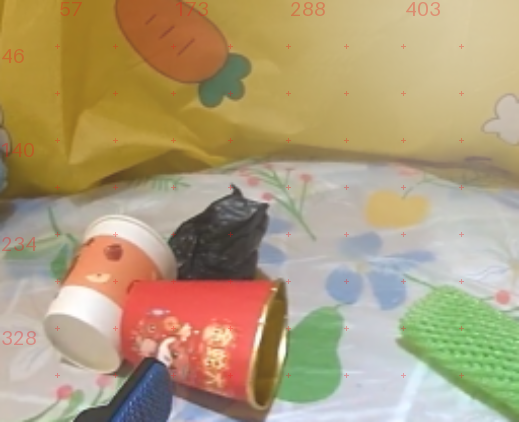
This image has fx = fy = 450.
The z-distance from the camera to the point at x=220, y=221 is 283 millimeters.
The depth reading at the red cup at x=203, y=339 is 215 millimeters.
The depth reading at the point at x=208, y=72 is 463 millimeters.
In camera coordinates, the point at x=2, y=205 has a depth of 428 millimeters.
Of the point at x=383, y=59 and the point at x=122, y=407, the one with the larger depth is the point at x=383, y=59.
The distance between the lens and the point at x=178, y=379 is 221 millimeters.
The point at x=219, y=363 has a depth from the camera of 208 millimeters.
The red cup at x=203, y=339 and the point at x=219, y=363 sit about 15 millimeters from each other.
